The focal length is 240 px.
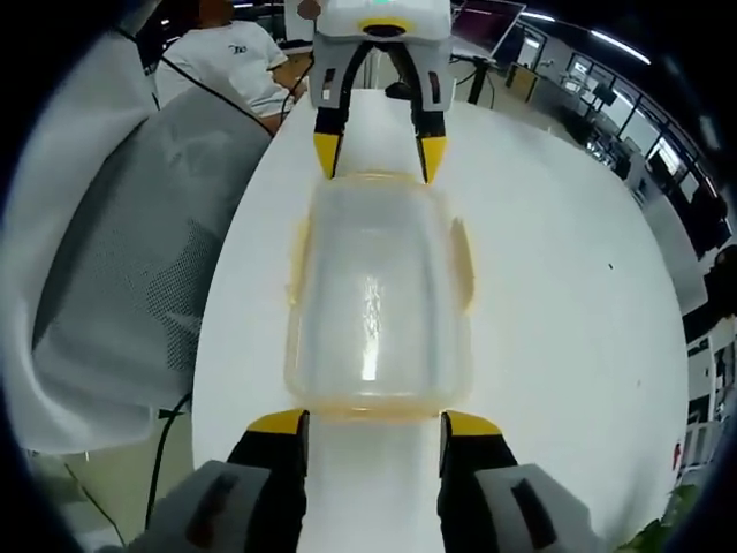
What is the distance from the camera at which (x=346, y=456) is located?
6.43 inches

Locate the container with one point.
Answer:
(378, 294)

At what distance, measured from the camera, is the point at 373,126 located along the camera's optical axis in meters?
0.349

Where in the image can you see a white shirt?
(236, 52)

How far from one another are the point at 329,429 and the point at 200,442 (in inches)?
5.13

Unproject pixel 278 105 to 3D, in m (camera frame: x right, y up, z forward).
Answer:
(-0.314, 0.646, 0.598)

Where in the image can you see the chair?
[127,265]

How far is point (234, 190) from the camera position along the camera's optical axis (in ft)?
0.934

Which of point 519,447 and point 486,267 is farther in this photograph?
point 486,267

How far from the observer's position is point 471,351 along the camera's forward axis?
20.3 cm

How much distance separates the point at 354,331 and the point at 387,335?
2.6 centimetres

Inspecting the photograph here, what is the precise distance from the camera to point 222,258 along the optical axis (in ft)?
0.757

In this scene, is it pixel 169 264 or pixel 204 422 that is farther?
pixel 169 264

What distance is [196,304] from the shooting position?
0.224m

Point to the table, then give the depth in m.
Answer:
(553,346), 0.206 m

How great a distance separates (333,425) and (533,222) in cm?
34.7

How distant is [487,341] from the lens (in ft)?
0.679

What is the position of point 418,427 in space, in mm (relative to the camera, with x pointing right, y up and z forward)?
(40, -110, 175)

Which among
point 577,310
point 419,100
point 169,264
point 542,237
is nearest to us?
point 419,100

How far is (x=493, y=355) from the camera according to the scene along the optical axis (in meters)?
0.202

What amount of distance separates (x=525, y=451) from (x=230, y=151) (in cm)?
52.5
